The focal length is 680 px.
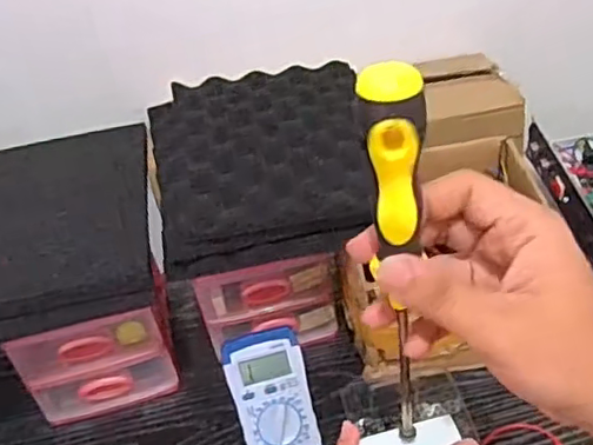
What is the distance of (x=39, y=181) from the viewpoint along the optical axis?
726mm

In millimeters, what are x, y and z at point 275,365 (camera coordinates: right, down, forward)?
(-18, 125, 592)

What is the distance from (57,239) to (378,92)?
52.6 centimetres

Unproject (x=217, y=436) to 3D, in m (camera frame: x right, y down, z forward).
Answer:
(-0.076, 0.207, 0.657)

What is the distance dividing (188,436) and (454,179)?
452mm

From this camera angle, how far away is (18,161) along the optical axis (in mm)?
726

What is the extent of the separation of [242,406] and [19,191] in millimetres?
321

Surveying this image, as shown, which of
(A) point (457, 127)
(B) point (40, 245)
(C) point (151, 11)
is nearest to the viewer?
(B) point (40, 245)

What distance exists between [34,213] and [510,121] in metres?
0.679

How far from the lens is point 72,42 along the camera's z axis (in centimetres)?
144.3

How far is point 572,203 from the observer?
0.678 metres

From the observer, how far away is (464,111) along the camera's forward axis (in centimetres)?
107.3

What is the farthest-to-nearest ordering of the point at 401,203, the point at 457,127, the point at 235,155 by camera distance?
the point at 457,127 → the point at 235,155 → the point at 401,203

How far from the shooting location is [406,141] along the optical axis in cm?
26.9

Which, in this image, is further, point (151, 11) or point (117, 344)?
point (151, 11)

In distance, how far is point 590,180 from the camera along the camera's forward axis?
722 mm

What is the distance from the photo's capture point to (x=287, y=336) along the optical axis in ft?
1.965

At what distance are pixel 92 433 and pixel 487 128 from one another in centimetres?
70.2

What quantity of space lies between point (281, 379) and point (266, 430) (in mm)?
45

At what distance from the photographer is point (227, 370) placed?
59.0 cm

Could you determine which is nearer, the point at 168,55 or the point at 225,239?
the point at 225,239

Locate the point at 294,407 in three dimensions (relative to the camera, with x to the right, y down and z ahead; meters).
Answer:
(-0.001, 0.160, 0.583)

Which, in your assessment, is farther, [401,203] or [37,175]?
[37,175]
